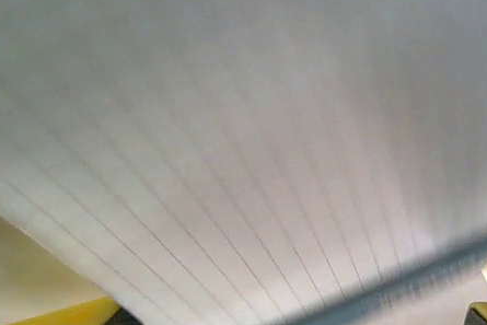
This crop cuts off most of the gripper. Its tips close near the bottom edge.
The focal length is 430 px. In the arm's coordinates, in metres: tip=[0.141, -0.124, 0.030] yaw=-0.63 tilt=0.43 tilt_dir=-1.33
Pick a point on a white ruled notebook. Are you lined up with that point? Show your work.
White ruled notebook: at (286, 149)
Where the gripper would land: (280, 261)
Offset right in the image ≈ 0.003 m
Offset up in the image ≈ 0.033 m
Image right, in the arm's axes = (cos(yaw), sin(yaw)) = (cos(-0.63), sin(-0.63)) = (0.808, -0.589)
Image up, in the arm's axes = (-sin(yaw), cos(yaw)) = (0.589, 0.808)
Move = offset right × image right + offset up × image up = 0.003 × (0.808, -0.589) + 0.033 × (0.589, 0.808) = (0.022, 0.025) m
Goal = tip + move = (0.141, -0.124) + (0.022, 0.025) = (0.163, -0.099) m
Distance to move = √(0.022² + 0.025²) = 0.033 m
Lined up (within 0.02 m)? 0.033 ≥ 0.02, so no
